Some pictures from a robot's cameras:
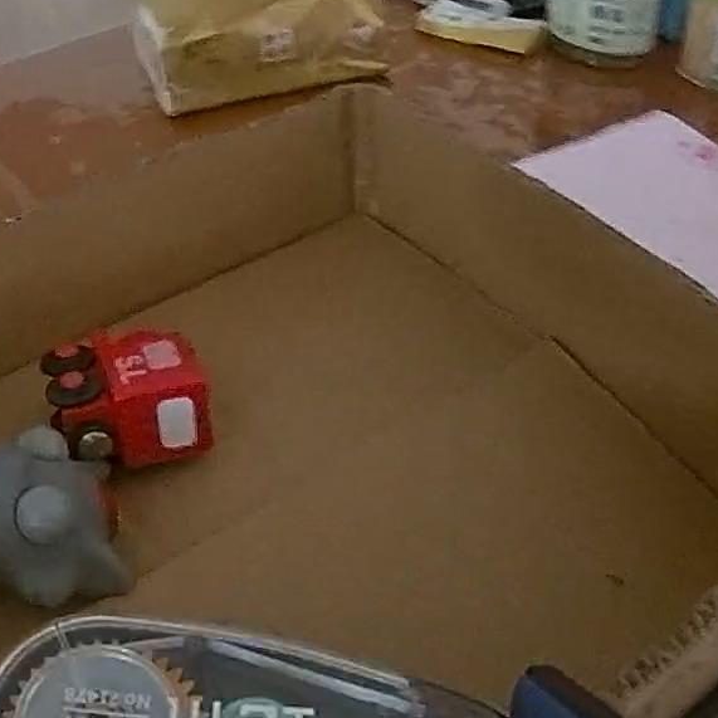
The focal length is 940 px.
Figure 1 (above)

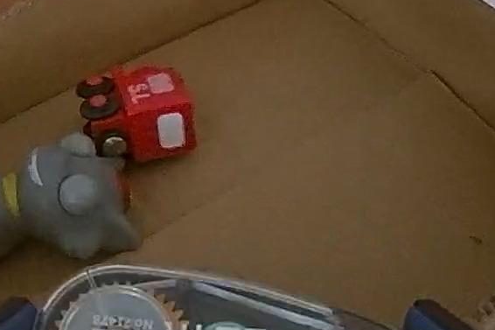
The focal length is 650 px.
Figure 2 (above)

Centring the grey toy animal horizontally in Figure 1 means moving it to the right.
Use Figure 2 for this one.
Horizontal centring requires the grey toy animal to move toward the right.
